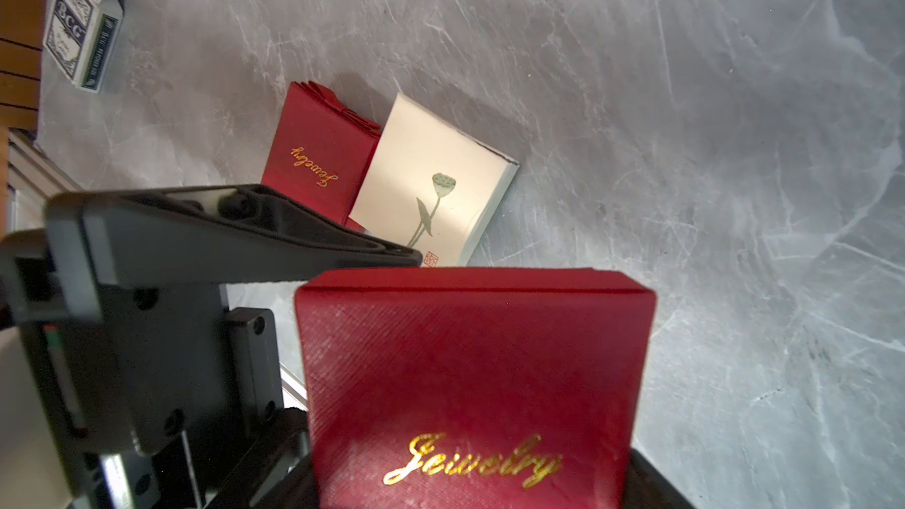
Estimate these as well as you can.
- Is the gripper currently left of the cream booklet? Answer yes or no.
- No
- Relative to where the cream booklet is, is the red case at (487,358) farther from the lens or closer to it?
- Closer
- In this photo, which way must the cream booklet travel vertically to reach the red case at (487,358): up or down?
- Down
